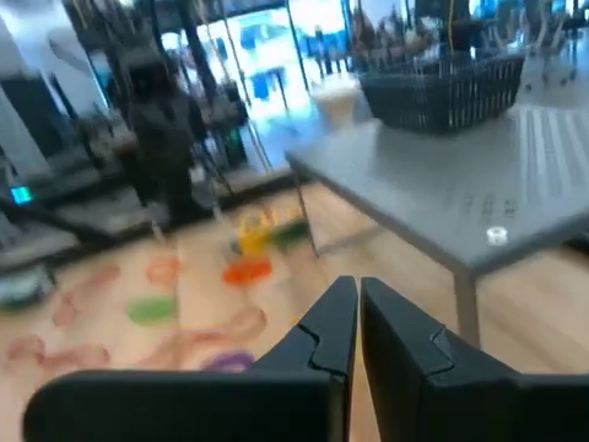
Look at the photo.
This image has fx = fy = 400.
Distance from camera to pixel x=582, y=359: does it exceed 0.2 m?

yes

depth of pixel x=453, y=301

approx. 35.1 cm

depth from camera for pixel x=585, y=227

approx. 18.1 cm

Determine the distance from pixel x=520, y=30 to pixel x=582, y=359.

approx. 504.8 cm

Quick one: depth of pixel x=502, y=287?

approx. 34.9 cm

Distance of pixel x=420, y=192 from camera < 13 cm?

no

